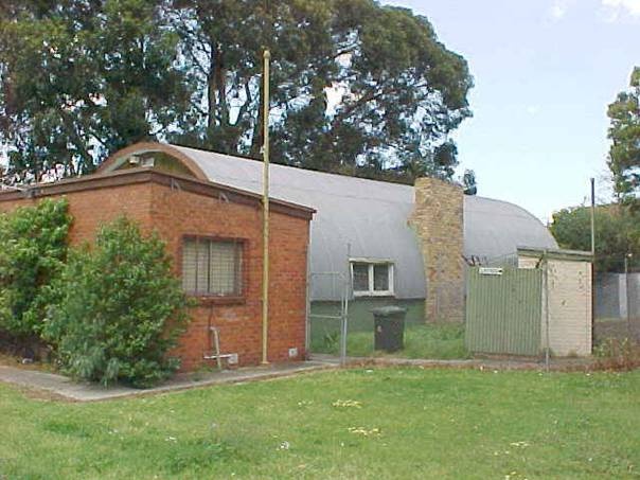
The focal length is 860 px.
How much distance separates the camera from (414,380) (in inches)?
562

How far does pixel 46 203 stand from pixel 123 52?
17.2 meters

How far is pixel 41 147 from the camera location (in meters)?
33.0

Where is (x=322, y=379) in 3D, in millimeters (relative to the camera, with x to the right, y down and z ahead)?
(45, 2384, 14633)

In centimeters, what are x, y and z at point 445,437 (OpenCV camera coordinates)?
(139, 218, 952)

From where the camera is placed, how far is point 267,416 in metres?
10.8

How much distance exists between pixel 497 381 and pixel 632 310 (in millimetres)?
11609

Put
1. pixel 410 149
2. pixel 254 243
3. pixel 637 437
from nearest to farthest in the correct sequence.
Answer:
pixel 637 437, pixel 254 243, pixel 410 149

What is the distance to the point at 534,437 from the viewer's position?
377 inches

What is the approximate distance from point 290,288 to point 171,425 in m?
8.11

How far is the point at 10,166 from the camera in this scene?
3406cm

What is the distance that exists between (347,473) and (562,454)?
7.93 ft

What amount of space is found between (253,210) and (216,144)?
20598mm

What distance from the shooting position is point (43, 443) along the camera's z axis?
8859mm

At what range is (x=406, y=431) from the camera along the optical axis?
32.1ft

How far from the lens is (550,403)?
12.2m

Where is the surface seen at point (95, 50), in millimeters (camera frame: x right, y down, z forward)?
(-8297, -7022, 31781)

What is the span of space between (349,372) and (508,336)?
3795 mm

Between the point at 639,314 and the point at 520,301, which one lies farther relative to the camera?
the point at 639,314

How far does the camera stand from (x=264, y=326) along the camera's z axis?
16984 mm

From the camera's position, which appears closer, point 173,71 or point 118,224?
point 118,224

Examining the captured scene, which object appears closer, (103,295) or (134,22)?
(103,295)

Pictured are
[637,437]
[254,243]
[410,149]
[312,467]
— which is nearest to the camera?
[312,467]
